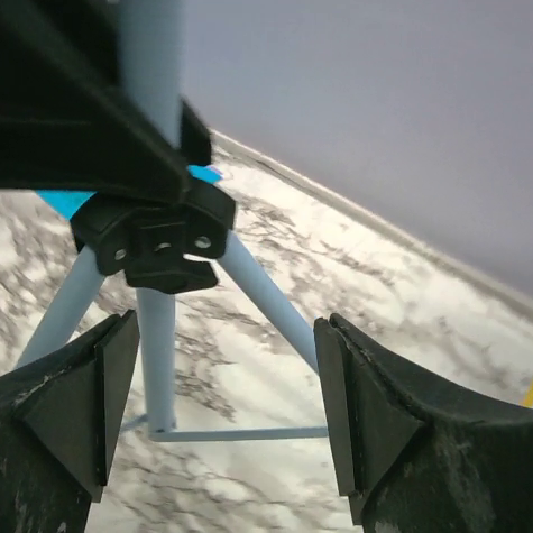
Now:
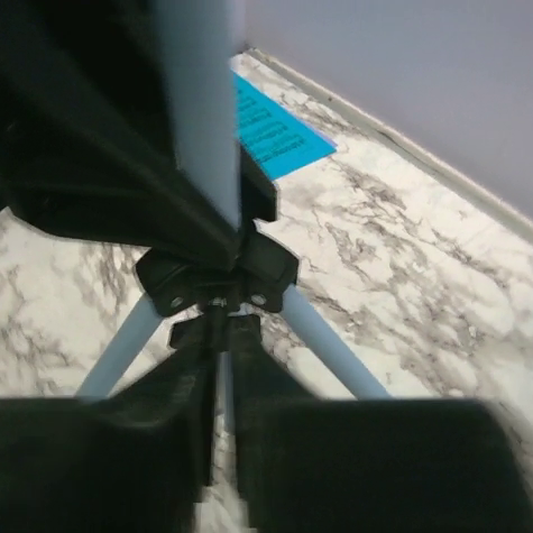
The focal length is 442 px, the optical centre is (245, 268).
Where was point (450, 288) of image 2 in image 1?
[346, 291]
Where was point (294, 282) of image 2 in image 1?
moved
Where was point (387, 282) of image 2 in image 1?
[291, 292]
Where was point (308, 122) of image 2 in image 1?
hidden
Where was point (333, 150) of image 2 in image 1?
[219, 178]
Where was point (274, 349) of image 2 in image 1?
[194, 371]
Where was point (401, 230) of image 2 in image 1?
[294, 244]
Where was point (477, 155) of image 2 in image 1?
[347, 175]
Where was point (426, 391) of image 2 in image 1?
hidden
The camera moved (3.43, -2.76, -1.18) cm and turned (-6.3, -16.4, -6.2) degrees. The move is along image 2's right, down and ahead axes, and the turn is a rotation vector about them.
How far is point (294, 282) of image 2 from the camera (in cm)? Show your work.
In image 1: it moved, so can't triangulate
Depth by eye: about 16.9 cm
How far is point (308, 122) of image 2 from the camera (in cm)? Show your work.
In image 1: hidden, so can't triangulate
Depth by eye: about 63.9 cm
